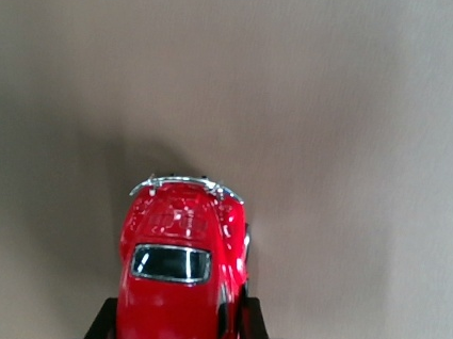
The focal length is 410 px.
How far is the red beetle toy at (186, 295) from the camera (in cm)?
13.6
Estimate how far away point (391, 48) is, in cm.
12.7
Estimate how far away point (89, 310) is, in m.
0.181
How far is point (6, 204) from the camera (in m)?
0.178
